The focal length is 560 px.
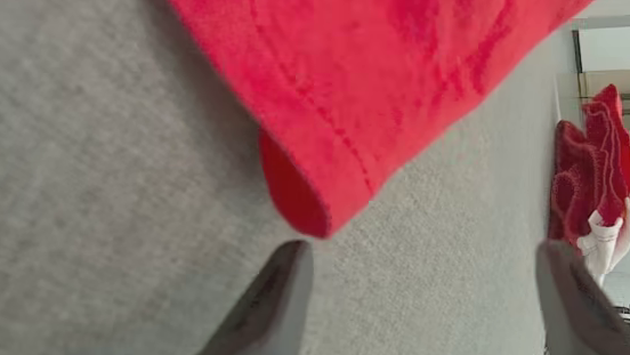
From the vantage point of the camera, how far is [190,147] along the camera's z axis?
0.099 meters

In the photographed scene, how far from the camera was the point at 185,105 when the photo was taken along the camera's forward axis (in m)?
0.097

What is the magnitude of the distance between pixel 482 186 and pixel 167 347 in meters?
0.158

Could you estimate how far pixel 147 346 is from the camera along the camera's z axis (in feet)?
0.318

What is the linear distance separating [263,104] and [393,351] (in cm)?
10.5

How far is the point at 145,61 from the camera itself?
0.296ft

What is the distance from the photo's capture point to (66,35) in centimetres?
8.0

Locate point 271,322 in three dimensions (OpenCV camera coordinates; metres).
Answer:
(-0.007, 0.022, 0.086)

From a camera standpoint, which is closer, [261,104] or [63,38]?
[63,38]

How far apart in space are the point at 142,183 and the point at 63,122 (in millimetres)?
15

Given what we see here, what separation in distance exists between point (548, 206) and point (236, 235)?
1.233 ft

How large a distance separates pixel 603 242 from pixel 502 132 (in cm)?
19.9

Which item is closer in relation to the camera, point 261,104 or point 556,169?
point 261,104

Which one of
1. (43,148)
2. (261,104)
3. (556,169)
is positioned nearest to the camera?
(43,148)

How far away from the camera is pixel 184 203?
99 mm

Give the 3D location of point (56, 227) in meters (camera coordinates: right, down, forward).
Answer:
(-0.035, 0.007, 0.082)

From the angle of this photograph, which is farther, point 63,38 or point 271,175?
point 271,175

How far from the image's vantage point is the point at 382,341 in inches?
6.55

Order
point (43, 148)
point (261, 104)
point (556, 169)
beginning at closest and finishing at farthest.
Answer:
point (43, 148), point (261, 104), point (556, 169)

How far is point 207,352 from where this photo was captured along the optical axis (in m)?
0.081

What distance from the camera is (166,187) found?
0.314 ft

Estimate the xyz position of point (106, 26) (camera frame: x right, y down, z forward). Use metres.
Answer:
(-0.028, -0.021, 0.084)
